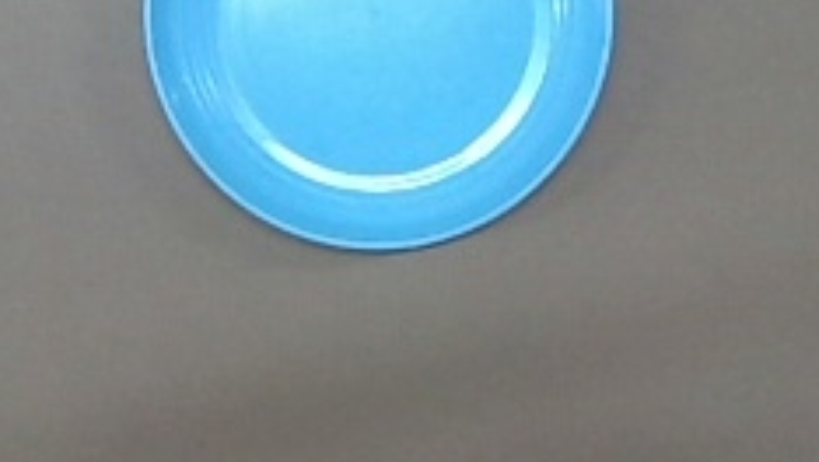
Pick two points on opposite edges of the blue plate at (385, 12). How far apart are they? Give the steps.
Physical size ≈ 19.5 cm
Edges: (148, 12), (610, 12)
Size in the image = 610 − 148 = 462 px
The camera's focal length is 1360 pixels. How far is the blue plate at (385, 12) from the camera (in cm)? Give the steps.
Depth = focal length × physical size / size in the image = 1360 × 19.5 / 462 = 57.4 cm
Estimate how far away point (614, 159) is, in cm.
60.5
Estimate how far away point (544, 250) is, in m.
0.611
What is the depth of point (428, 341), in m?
0.616
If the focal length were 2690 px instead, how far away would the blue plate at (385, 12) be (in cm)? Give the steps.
Depth = focal length × physical size / size in the image = 2690 × 19.5 / 462 = 113.5 cm
